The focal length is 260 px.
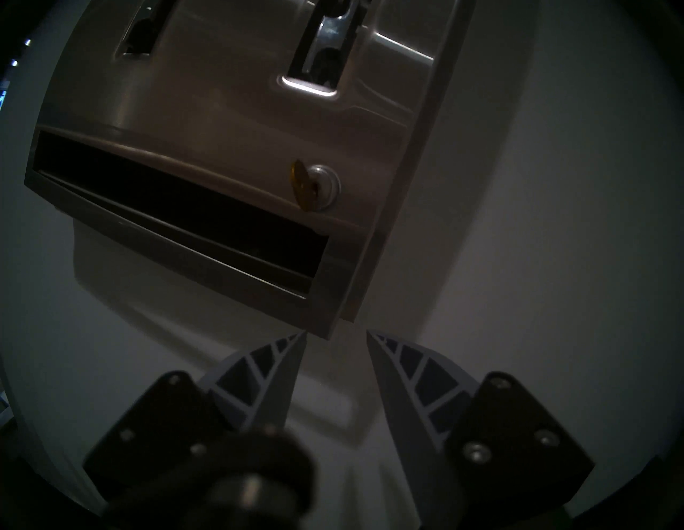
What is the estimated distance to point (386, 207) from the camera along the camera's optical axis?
19.9cm

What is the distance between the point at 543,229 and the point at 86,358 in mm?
476

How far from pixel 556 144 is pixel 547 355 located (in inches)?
7.74

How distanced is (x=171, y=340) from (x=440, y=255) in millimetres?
256

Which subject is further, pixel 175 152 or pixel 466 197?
pixel 466 197

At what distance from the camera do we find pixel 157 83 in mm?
154

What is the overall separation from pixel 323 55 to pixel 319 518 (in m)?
0.444

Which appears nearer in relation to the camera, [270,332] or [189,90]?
[189,90]

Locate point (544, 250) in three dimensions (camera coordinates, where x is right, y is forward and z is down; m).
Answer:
(0.182, 0.208, -0.011)

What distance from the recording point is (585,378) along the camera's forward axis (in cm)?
21.9

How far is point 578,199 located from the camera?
0.657 feet

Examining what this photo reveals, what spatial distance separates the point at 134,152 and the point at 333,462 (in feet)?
1.076

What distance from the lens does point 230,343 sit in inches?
9.02

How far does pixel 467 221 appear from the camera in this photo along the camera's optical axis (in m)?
0.210

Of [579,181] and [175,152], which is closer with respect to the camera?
[175,152]

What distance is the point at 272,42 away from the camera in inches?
5.72

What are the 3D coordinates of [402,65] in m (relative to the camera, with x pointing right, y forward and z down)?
(0.037, 0.136, -0.114)

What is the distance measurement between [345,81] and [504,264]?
0.622 ft

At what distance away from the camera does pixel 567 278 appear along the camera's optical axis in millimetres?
210

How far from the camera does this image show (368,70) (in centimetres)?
14.0

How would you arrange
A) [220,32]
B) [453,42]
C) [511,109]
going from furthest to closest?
[511,109]
[453,42]
[220,32]

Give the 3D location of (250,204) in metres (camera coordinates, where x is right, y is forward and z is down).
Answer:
(-0.056, 0.165, -0.038)

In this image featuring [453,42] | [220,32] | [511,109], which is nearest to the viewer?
[220,32]
